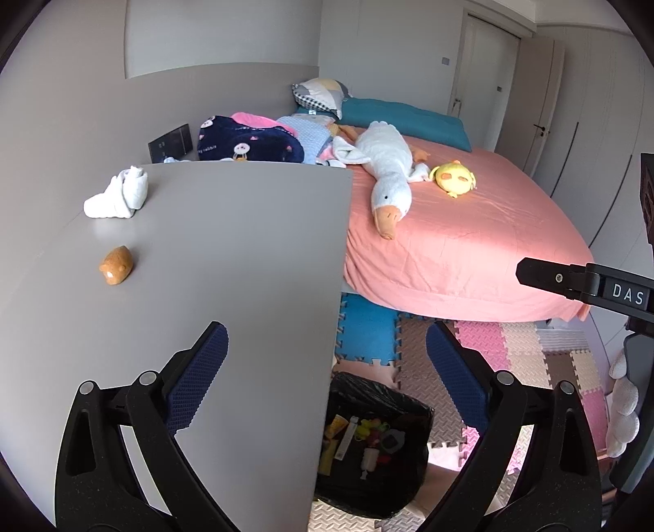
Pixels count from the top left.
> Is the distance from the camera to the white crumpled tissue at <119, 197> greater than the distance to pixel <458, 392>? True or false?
true
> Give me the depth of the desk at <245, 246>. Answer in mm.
Roughly 253 millimeters from the viewpoint.
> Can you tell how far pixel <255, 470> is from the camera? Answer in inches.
I'd estimate 4.3 inches.
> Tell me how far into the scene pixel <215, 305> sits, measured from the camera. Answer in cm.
Somewhere near 19.6 centimeters.
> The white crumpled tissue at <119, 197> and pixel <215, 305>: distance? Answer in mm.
It comes to 239 millimeters.
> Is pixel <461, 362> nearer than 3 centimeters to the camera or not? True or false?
false
